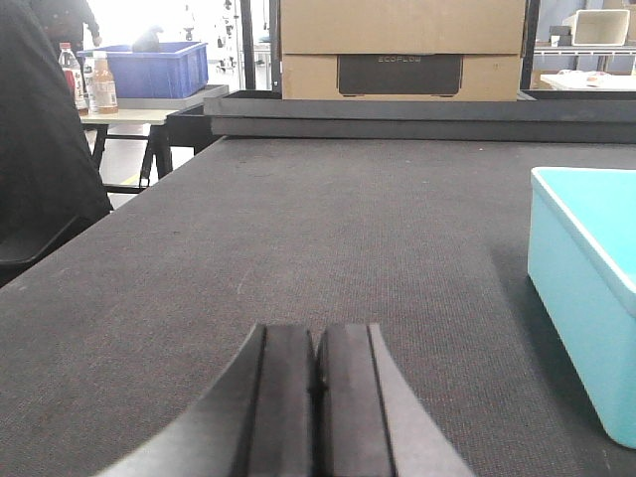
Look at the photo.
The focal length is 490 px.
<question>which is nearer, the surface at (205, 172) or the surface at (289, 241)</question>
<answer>The surface at (289, 241)</answer>
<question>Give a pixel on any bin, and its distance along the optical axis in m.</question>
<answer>(586, 299), 0.309m</answer>
